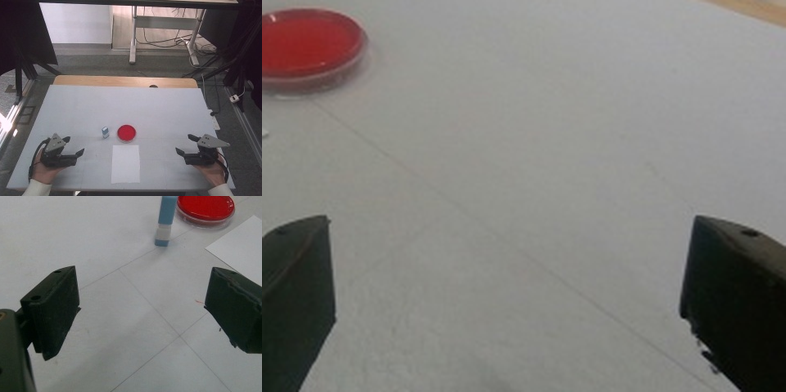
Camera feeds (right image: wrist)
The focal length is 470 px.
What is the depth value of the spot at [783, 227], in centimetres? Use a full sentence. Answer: From the viewpoint of this photo, the spot at [783, 227] is 21.6 centimeters away.
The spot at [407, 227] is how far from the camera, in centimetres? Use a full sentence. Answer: In this image, the depth of the spot at [407, 227] is roughly 18.7 centimeters.
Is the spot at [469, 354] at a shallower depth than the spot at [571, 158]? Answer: Yes.
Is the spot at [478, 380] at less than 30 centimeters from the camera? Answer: Yes.
